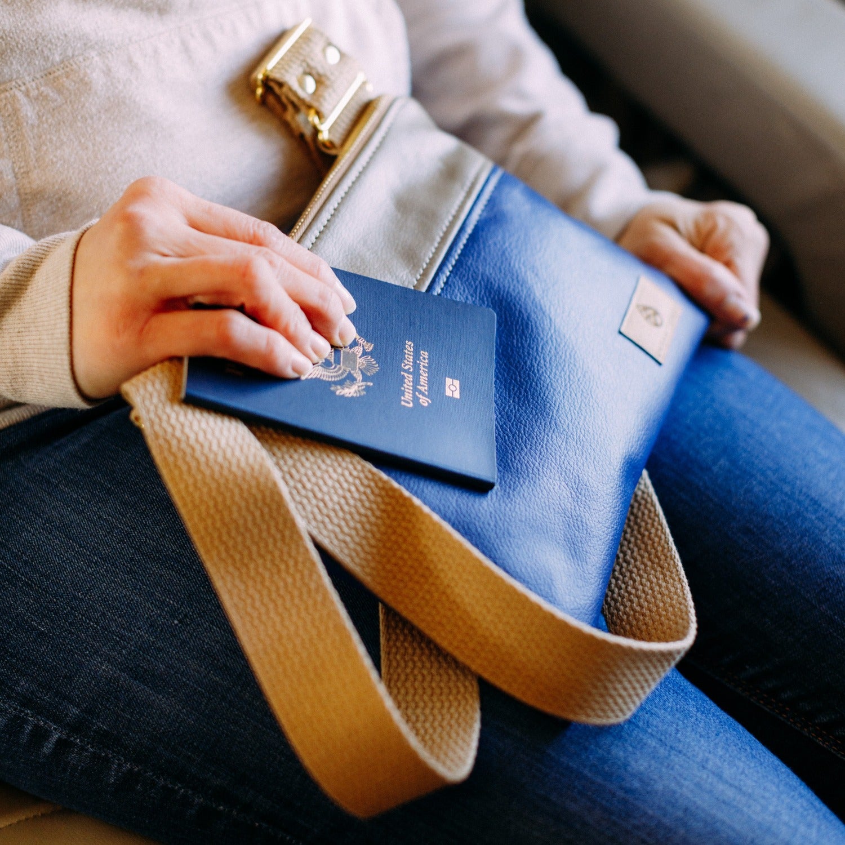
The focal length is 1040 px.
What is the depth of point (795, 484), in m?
0.515
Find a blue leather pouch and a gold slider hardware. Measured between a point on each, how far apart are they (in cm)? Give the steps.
Blue leather pouch: pixel (557, 391), depth ≈ 44.2 cm
Gold slider hardware: pixel (275, 59), depth ≈ 46.7 cm
Gap in the image plane ≈ 19.5 cm
Depth gap = 46.7 - 44.2 = 2.5 cm
Straight-line distance = √(gap in the image plane² + depth gap²) = √(19.5² + 2.5²) = 19.7 cm
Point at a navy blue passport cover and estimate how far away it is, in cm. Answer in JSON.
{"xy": [385, 385], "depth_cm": 39.5}
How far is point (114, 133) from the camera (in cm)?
43.5
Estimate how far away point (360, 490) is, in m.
0.375
